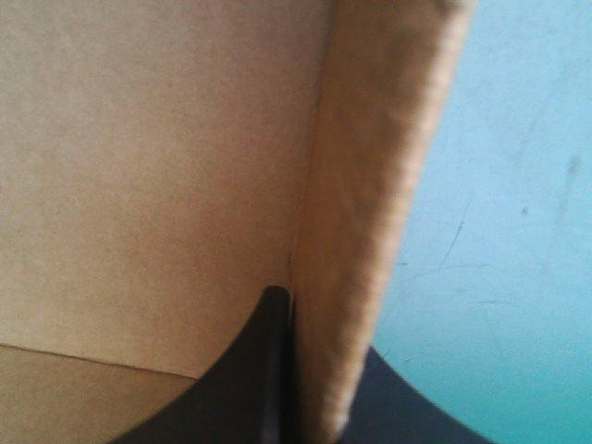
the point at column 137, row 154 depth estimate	15.6 centimetres
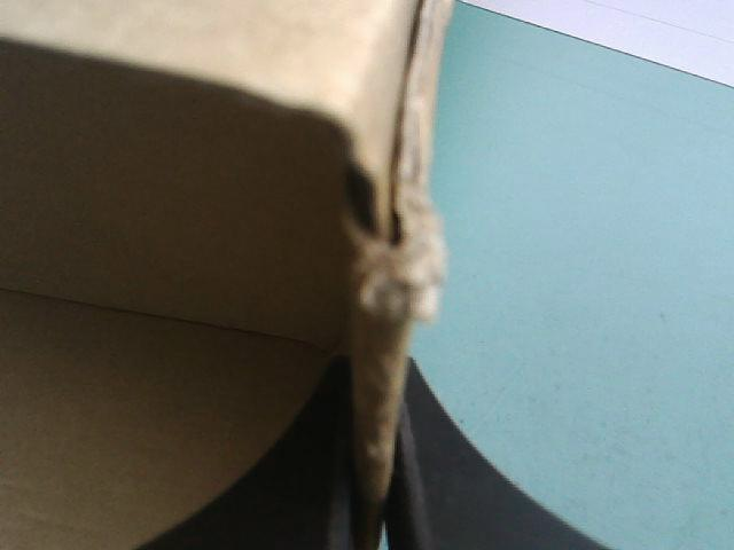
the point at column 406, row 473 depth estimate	7.7 centimetres
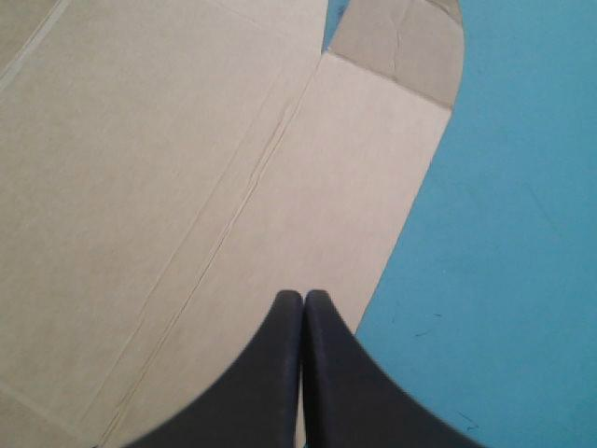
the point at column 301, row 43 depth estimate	33.6 centimetres
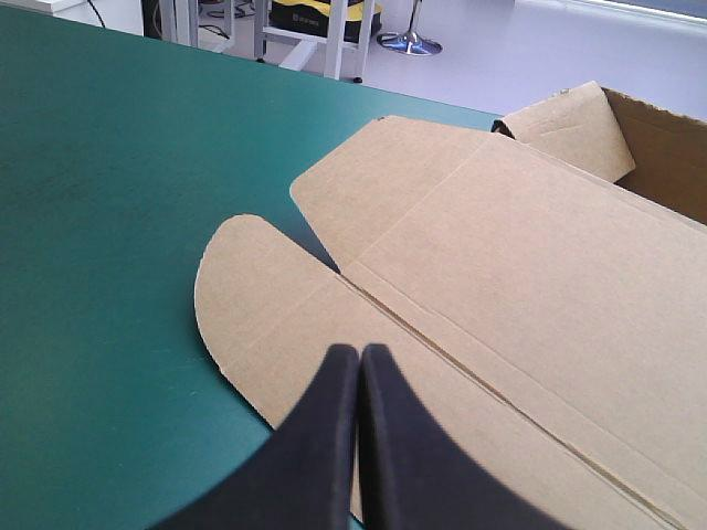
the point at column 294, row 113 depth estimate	64.7 centimetres
